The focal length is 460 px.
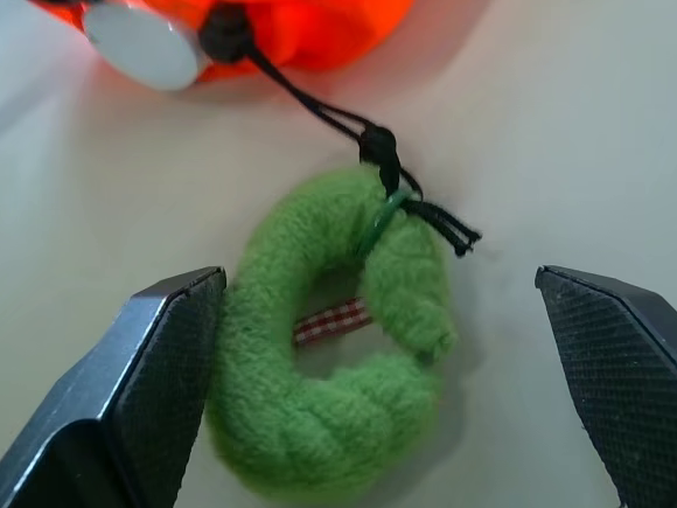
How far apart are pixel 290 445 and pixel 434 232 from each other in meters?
0.056

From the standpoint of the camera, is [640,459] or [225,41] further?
[225,41]

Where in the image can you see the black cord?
(322, 113)

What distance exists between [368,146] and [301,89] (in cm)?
4.4

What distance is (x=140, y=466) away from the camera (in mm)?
62

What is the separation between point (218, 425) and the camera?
0.086 metres

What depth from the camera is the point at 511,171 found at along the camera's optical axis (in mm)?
123

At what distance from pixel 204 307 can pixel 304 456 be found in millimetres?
33

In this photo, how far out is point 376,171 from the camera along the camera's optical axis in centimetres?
10.9

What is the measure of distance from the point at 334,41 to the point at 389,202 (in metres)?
0.064

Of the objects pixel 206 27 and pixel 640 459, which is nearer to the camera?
pixel 640 459

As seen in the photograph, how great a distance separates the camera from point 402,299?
9.5cm

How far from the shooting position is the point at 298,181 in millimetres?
131

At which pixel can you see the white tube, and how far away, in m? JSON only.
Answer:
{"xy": [145, 44], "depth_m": 0.140}

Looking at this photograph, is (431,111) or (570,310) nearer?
(570,310)

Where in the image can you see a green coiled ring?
[336, 378]

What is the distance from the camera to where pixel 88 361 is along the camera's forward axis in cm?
6.3

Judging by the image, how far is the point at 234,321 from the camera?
3.70 inches

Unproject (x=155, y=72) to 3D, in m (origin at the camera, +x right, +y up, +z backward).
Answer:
(-0.059, 0.059, -0.148)

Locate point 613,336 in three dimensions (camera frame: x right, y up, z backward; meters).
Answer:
(0.044, -0.013, -0.074)
